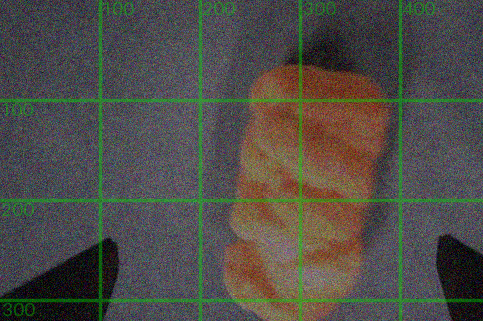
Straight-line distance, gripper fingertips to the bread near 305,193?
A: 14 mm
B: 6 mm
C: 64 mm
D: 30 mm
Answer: C
